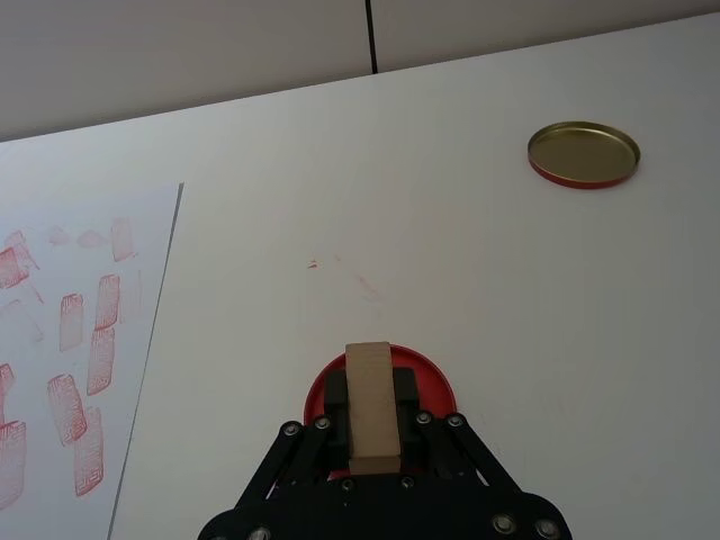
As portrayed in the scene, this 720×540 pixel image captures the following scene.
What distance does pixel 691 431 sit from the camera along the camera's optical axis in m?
0.181

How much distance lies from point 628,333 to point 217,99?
1.149 feet

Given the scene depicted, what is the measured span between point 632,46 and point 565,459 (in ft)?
1.069

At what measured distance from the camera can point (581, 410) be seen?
7.53 inches

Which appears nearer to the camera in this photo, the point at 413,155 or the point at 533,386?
the point at 533,386

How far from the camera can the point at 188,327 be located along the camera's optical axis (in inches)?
9.36

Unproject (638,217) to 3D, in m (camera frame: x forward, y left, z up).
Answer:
(0.248, -0.157, 0.030)

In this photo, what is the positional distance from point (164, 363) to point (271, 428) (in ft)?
0.225

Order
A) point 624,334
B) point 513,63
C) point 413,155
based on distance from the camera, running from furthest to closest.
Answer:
point 513,63, point 413,155, point 624,334

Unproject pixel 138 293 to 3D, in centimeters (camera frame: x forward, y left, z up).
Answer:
(25.3, 12.7, -1.3)

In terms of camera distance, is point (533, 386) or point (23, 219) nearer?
point (533, 386)

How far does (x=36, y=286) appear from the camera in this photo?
26.4cm

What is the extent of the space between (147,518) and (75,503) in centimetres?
3.5

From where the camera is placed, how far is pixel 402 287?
239 millimetres

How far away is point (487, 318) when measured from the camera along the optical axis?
0.223m

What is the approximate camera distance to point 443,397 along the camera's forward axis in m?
0.196

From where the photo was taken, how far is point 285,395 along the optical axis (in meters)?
0.211

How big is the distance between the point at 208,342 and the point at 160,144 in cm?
18.3

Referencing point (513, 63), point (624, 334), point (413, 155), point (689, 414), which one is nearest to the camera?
point (689, 414)

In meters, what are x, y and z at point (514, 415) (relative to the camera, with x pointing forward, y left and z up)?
(0.193, -0.068, -0.064)

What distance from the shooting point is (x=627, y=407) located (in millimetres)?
190

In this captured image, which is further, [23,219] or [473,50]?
[473,50]
